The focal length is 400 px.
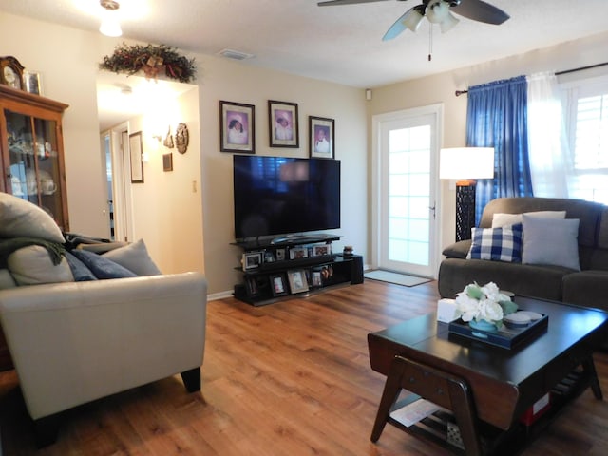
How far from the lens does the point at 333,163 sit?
4.75m

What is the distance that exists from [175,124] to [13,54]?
5.41ft

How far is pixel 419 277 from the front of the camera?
200 inches

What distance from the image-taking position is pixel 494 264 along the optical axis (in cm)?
341

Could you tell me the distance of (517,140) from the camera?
13.4 ft

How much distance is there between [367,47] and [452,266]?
225cm

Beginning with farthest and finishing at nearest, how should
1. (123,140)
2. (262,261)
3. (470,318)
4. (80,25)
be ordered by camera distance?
(123,140), (262,261), (80,25), (470,318)

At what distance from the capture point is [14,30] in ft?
9.91

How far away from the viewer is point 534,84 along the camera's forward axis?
13.0 feet

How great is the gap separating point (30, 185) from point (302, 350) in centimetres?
234

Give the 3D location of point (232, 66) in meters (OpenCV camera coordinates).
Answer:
(-0.76, -1.71, 4.23)

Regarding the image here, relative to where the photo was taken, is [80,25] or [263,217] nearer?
[80,25]

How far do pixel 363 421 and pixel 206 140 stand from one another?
309 cm

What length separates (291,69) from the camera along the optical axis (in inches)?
179

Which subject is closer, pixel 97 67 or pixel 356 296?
pixel 97 67

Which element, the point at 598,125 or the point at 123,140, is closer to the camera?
the point at 598,125

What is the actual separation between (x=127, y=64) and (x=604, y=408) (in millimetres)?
4154

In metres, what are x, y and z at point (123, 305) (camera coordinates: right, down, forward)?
(-0.89, 0.38, 1.97)

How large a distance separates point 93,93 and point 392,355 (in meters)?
3.23

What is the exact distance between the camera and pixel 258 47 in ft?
12.5

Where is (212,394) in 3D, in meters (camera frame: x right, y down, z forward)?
(-0.53, 0.96, 2.29)

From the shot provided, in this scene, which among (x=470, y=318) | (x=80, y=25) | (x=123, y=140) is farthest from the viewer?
(x=123, y=140)

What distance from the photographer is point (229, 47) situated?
12.5 feet
